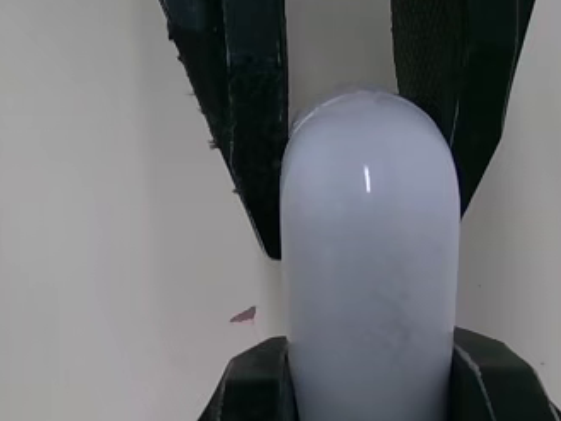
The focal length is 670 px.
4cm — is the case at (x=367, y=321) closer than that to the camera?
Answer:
no
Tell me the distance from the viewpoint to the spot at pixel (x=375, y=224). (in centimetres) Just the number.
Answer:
7.4
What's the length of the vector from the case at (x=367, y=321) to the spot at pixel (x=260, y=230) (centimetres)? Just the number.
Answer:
2.7
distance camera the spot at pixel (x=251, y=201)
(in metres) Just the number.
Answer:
0.093
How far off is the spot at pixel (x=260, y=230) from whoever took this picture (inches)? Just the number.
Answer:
3.8
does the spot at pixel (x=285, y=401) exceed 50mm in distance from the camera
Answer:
yes
